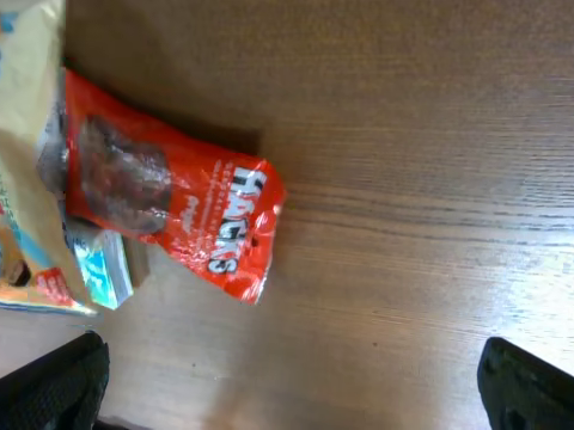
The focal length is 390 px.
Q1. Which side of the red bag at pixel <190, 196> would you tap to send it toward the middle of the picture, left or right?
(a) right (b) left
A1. (b)

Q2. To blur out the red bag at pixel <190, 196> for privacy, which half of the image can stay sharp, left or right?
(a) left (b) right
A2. (b)

